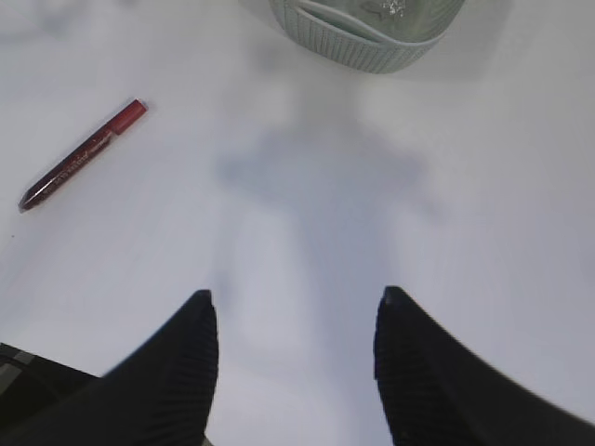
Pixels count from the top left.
teleop check: sideways distance from claw to the basket at (358, 42) in centimetres? Return JSON. Use signs: + is left.
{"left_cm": -5.2}

Using the camera on my hand, how far up or down is the basket at (358, 42) from where I point in centimetres? Return JSON. Count up as positive.
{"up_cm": 4.3}

Do you need to move left to be aligned with the glue at (84, 156)? Return JSON.
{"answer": true}

fingertips to the glue at (84, 156), forward component along the gripper's pointing direction only in centimetres? Return JSON.
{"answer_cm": 26.6}

What's the approach-axis offset to the basket at (358, 42) from the fingertips in centimetres? Return JSON.
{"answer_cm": 25.5}

